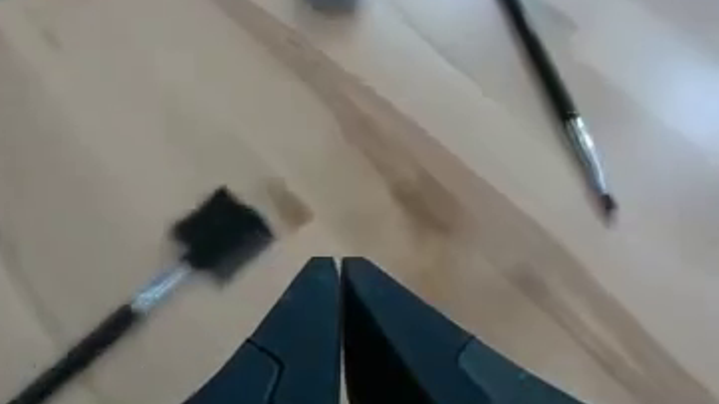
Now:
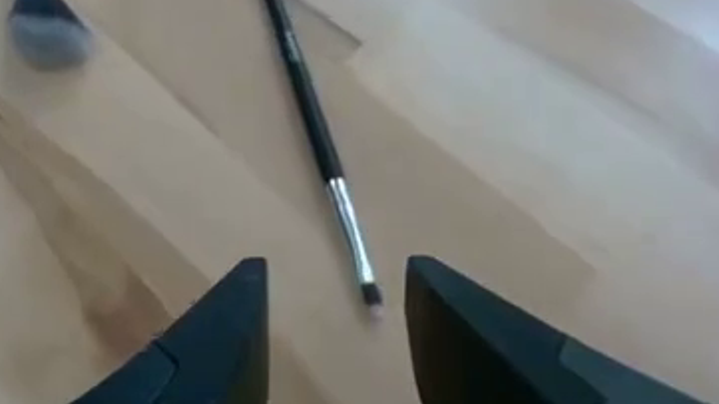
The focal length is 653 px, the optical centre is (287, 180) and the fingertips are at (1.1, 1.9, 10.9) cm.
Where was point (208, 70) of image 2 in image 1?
[459, 30]
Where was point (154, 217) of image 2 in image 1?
[432, 131]
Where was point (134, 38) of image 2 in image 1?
out of view
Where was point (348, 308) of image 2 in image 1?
[590, 210]
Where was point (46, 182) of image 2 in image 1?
[344, 96]
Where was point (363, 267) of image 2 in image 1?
[601, 183]
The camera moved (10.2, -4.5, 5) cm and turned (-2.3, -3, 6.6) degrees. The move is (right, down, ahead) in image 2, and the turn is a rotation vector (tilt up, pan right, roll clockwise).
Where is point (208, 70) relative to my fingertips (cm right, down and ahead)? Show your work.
In image 1: (459, 30)
Lens distortion: small
With the camera's turn undone = (459, 30) rotated by (2.3, 3, -6.6) degrees = (478, -22)
Parallax in x = 478 - 208 = 270 px
Pixels from centre = 478 - 287 = 191 px
Depth = (focal length · move right - pixels from centre · move ahead) / parallax = (653 · 10.2 - 191 · 5) / 270 = (6660.6 - 955) / 270 = 5705.6 / 270 = 21.1 cm
Right of the camera = (x - centre x) · depth / focal length = (208 - 287) · 21.1 / 653 = -2.6 cm
Down from the camera = (y - centre y) · depth / focal length = (70 - 180) · 21.1 / 653 = -3.6 cm
From the fingertips = (right, down, depth) - fingertips = (-2.6, -3.6, 21.1) - (1.1, 1.9, 10.9) = (-3.7, -5.5, 10.2) cm
Between the fingers? no
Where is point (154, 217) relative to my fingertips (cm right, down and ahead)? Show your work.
In image 1: (432, 131)
Lens distortion: small
With the camera's turn undone = (432, 131) rotated by (2.3, 3, -6.6) degrees = (461, 85)
Parallax in x = 461 - 154 = 307 px
Pixels from centre = 461 - 287 = 174 px
Depth = (focal length · move right - pixels from centre · move ahead) / parallax = (653 · 10.2 - 174 · 5) / 307 = (6660.6 - 870) / 307 = 5790.6 / 307 = 18.9 cm
Right of the camera = (x - centre x) · depth / focal length = (154 - 287) · 18.9 / 653 = -3.8 cm
Down from the camera = (y - centre y) · depth / focal length = (217 - 180) · 18.9 / 653 = 1.1 cm
From the fingertips = (right, down, depth) - fingertips = (-3.8, 1.1, 18.9) - (1.1, 1.9, 10.9) = (-4.9, -0.8, 8.0) cm
Between the fingers? no
